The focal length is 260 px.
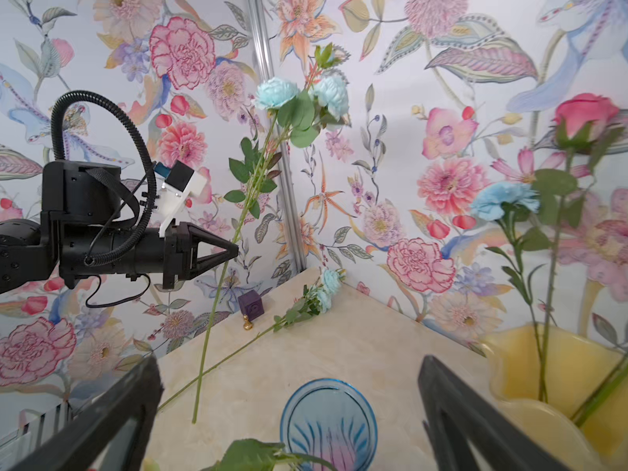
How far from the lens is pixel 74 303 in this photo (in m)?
0.57

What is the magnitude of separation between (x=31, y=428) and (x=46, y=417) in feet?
0.09

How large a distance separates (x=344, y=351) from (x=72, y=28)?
34.22 inches

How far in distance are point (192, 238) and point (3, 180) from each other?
1.555 ft

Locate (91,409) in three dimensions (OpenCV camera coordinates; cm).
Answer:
(-5.8, 4.2, 6.4)

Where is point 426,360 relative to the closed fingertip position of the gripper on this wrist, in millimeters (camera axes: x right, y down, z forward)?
(48, -7, 1)

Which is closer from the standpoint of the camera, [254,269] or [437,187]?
[437,187]

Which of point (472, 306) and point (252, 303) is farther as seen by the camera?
point (252, 303)

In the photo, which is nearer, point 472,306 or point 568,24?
point 568,24

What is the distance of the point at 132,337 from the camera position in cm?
67.5

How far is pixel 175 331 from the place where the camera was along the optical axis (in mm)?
757

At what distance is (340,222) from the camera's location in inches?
30.87

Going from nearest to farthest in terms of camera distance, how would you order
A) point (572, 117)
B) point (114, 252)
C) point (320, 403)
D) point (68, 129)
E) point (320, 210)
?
point (114, 252)
point (320, 403)
point (572, 117)
point (68, 129)
point (320, 210)

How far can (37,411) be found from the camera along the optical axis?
0.57 meters

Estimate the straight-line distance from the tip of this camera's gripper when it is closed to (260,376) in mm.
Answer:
588

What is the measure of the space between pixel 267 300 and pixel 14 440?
2.115 ft

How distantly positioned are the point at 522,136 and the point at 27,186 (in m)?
0.90

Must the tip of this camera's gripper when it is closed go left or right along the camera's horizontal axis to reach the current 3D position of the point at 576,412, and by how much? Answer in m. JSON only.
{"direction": "right", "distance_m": 0.311}

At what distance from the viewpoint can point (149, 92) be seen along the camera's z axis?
0.59 m

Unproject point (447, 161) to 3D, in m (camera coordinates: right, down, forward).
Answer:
(0.243, -0.129, 0.510)

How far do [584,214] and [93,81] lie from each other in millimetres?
904

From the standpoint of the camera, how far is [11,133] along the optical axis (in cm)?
44.4

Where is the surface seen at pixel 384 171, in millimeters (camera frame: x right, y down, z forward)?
(157, -138, 616)

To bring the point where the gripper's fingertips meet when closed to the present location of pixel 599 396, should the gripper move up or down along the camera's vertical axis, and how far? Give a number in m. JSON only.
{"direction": "down", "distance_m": 0.115}

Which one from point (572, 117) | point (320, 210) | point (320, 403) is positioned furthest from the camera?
point (320, 210)

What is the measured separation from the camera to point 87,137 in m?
0.52

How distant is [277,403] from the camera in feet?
1.81
